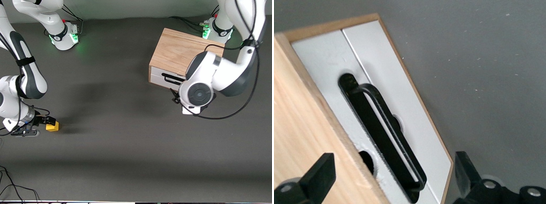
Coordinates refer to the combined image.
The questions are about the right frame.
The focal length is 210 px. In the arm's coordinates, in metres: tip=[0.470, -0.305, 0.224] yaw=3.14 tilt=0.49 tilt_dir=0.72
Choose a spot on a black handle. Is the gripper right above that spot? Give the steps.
Black handle: pixel (383, 136)
Where the gripper would land: (451, 74)
Offset right in the image ≈ -0.052 m
Offset up in the image ≈ -0.034 m
Image right, in the arm's axes = (cos(yaw), sin(yaw)) = (cos(3.14), sin(3.14)) = (-1.000, 0.002)
Image up, in the arm's axes = (-sin(yaw), cos(yaw)) = (-0.002, -1.000)
Move = offset right * image right + offset up * image up = -0.052 * (-1.000, 0.002) + (-0.034) * (-0.002, -1.000) = (0.052, 0.034) m
New position = tip + move = (0.470, -0.305) + (0.052, 0.034) = (0.522, -0.271) m
Length of the move = sqrt(0.052^2 + 0.034^2) = 0.062 m
Lined up (within 0.02 m)? 0.062 >= 0.02, so no
